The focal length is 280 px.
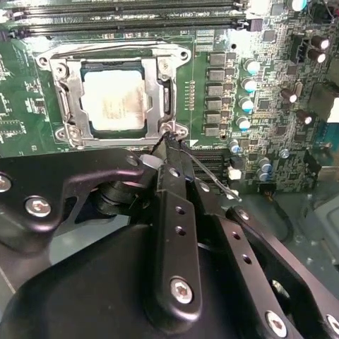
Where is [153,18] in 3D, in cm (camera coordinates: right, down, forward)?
(-1.0, -9.3, 17.0)

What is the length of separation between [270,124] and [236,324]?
0.172 m

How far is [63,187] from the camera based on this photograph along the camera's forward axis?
0.077 m

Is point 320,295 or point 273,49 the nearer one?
point 320,295

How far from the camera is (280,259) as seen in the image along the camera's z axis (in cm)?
10.1

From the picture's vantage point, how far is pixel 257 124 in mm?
214

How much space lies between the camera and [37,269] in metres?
0.064

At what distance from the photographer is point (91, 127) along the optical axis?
0.206 meters

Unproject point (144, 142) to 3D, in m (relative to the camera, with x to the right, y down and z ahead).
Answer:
(-0.020, -0.021, 0.218)

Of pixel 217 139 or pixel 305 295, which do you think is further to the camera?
pixel 217 139

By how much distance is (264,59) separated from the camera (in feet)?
0.613

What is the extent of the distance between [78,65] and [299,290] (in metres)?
0.170

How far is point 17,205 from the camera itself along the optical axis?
6.4cm

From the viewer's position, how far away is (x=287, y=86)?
198 millimetres

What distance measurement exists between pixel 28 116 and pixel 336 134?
0.743ft

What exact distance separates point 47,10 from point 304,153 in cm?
21.1

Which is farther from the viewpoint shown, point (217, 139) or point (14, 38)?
point (217, 139)
